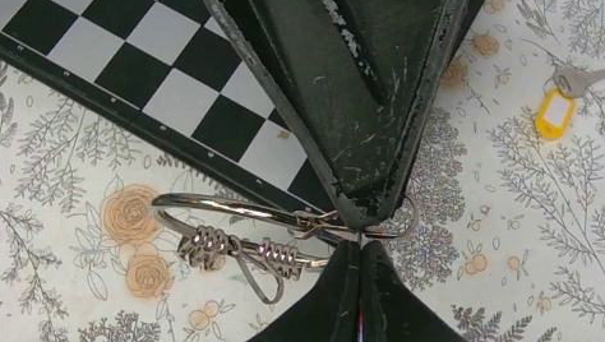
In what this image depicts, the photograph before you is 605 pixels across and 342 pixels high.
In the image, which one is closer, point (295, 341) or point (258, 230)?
point (295, 341)

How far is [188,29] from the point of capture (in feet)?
1.259

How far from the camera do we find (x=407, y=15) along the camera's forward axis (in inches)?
4.96

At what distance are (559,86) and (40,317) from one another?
386 mm

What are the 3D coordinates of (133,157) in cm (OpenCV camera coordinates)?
(-11.0, -0.8, 37.9)

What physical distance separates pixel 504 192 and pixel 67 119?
30.2 cm

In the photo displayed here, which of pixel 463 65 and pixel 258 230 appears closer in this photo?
pixel 258 230

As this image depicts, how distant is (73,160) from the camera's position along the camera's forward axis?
379 mm

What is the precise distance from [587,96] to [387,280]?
35.7 centimetres

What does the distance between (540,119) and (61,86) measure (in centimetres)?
32.6

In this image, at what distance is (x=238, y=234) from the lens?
0.366m

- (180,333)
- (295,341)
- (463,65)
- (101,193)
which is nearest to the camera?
(295,341)

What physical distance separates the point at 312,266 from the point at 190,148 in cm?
10.7

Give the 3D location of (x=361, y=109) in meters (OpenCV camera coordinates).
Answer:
(0.015, -0.015, 0.135)

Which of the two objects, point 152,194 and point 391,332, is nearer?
point 391,332

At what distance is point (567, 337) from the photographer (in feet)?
1.132

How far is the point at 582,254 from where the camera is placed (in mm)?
361

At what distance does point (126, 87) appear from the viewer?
372 millimetres

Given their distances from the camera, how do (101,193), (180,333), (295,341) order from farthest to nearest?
(101,193) → (180,333) → (295,341)

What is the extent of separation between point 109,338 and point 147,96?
6.02 inches

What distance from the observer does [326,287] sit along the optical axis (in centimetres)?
10.6

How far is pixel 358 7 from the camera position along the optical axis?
128 millimetres

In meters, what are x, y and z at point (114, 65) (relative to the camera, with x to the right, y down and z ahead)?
(-0.121, -0.068, 0.376)
